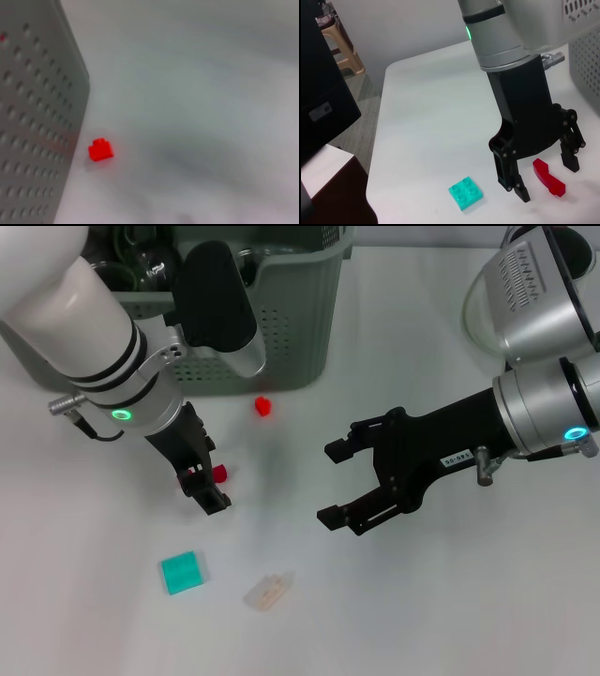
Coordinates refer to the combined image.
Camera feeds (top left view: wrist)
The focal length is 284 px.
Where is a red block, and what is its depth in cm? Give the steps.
Location: (100, 148)
Opposite edges: (88, 152), (111, 146)
Apparent size = √((111 − 88)² + (152 − 146)²) = 24 px
Physical size ≈ 1.7 cm
Distance from the camera = focal length × physical size ÷ apparent size = 284 × 1.7 ÷ 24 = 20.1 cm
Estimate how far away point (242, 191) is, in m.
0.208
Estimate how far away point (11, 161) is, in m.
0.121
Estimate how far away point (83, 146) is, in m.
0.220
